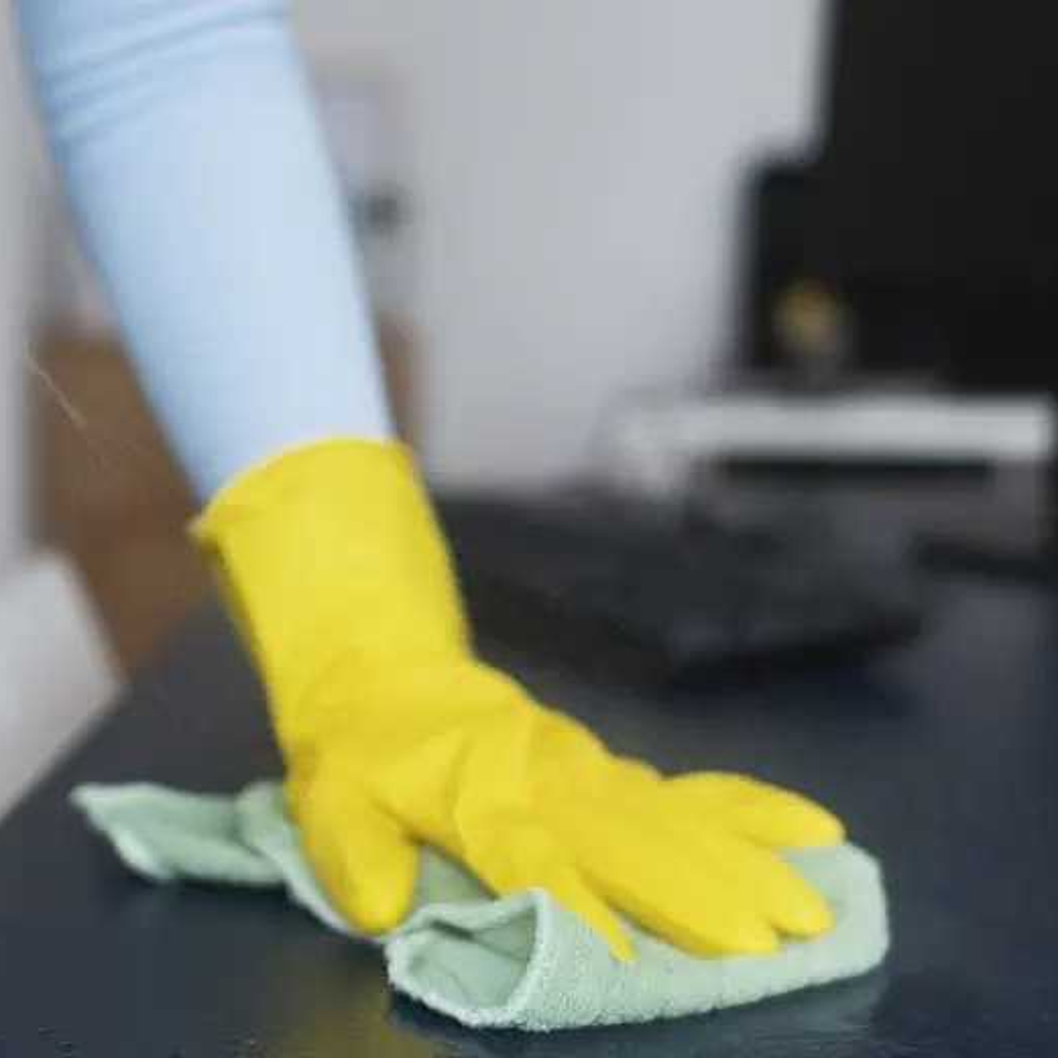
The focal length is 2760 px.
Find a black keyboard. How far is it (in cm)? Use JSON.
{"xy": [670, 591], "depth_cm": 140.8}
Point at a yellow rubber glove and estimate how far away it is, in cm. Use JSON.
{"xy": [471, 733], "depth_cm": 104.3}
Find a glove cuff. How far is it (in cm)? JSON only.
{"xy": [332, 566], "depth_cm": 112.2}
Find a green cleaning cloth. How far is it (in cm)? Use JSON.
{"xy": [495, 930], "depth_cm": 94.9}
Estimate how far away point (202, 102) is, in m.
1.159
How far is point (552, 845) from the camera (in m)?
0.986
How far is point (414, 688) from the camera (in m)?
1.091
